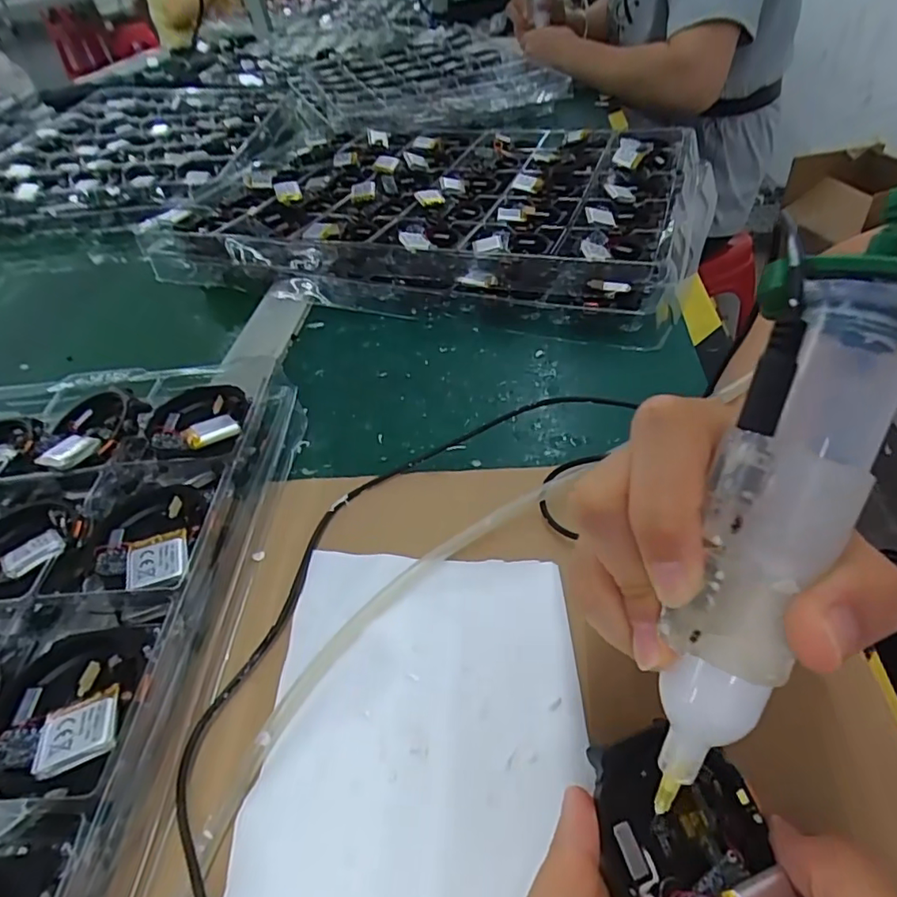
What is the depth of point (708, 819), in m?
0.15
